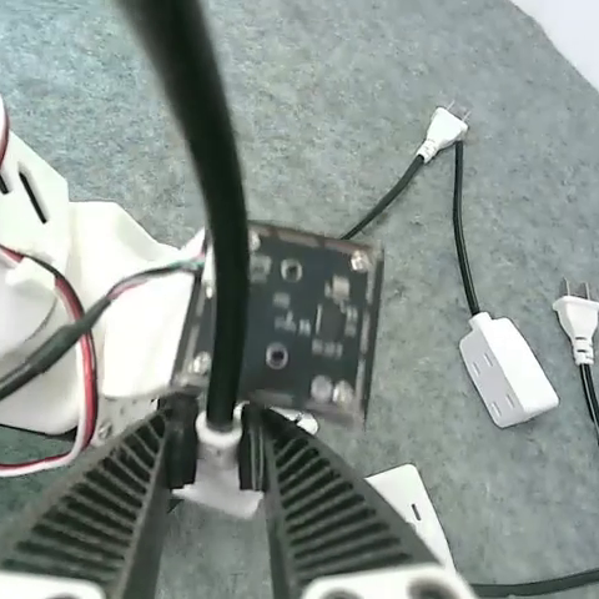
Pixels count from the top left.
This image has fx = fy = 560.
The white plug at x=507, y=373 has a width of 0.032 m.
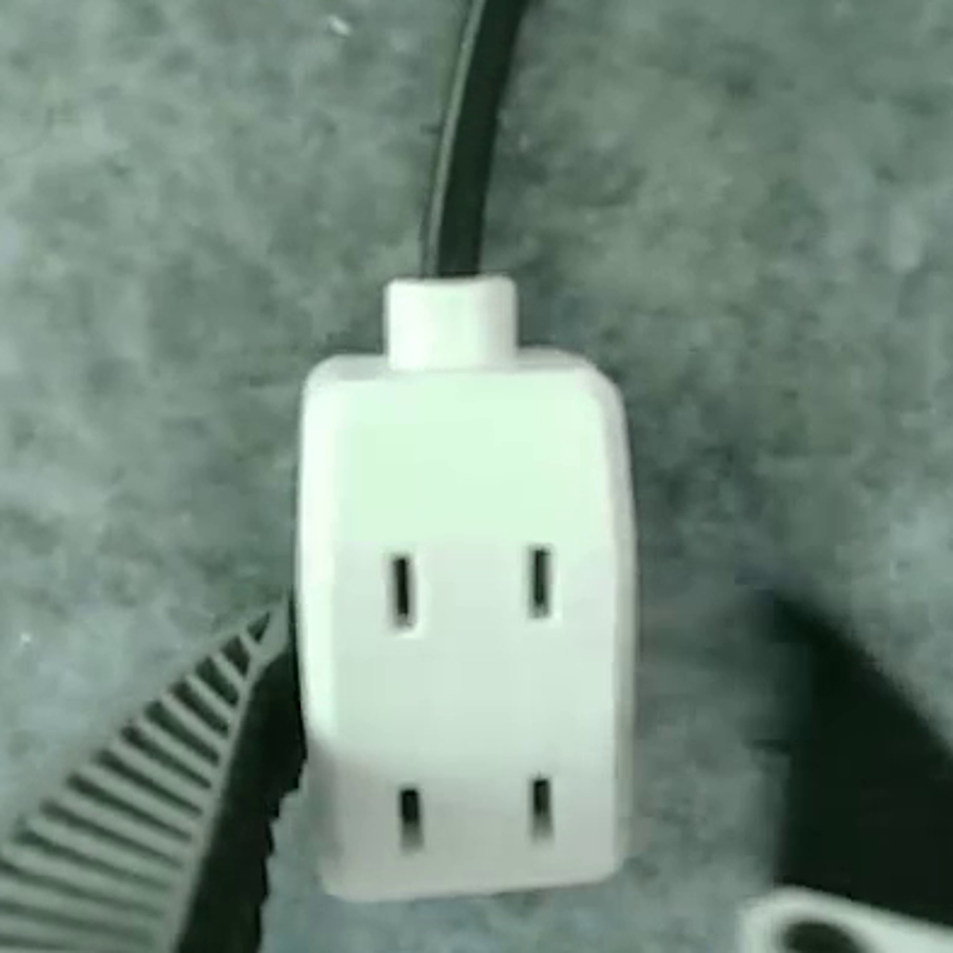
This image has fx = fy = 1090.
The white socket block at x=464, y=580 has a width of 0.029 m.
